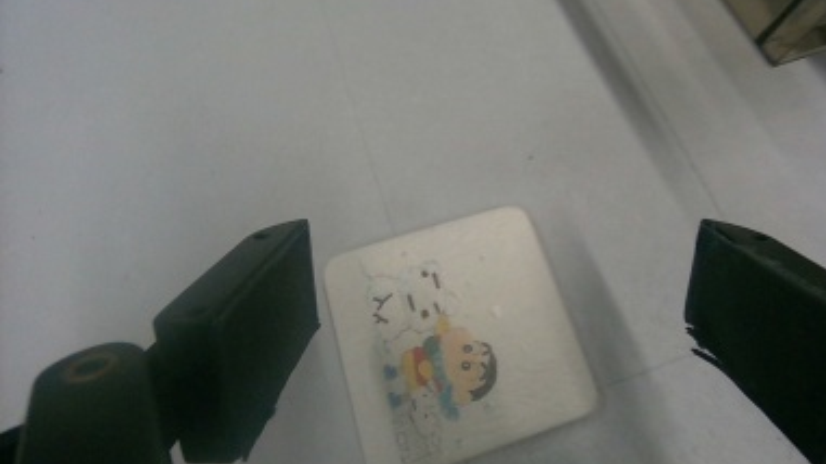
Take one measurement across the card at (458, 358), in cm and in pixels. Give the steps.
Actual size ≈ 5.9 cm
Endpoints: (416, 232), (489, 450)
Apparent size = √((489 - 416)² + (450 - 232)²) = 230 px
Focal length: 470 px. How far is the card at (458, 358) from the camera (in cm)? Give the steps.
Depth = focal length · actual size / apparent size = 470 · 5.9 / 230 = 12.1 cm
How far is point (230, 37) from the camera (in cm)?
15.9
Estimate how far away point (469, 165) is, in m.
0.14
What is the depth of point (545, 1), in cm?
16.5
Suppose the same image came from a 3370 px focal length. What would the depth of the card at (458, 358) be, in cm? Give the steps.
Depth = focal length · actual size / apparent size = 3370 · 5.9 / 230 = 86.4 cm
